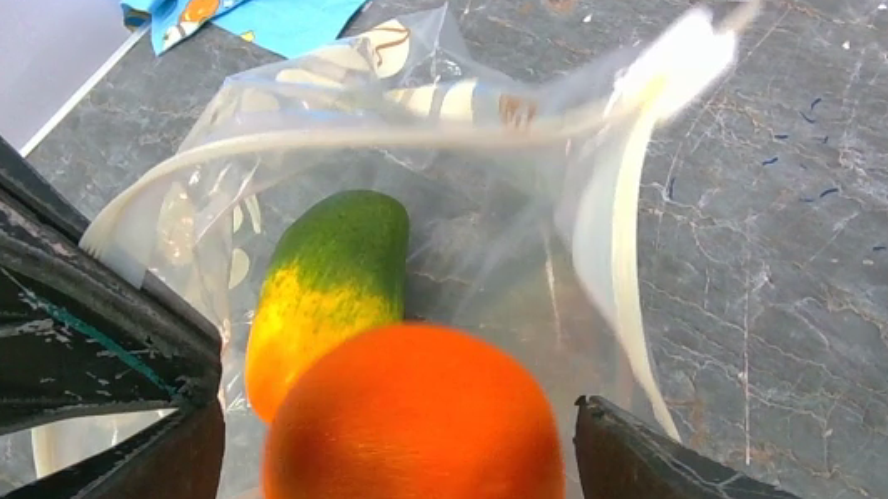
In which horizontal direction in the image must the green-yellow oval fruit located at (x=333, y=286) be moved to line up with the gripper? right
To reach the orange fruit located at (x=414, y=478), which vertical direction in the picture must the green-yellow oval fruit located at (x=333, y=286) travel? down
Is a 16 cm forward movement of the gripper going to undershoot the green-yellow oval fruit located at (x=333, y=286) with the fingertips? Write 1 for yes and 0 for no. 0
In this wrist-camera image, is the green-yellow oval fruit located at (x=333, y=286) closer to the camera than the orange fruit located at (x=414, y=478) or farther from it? farther
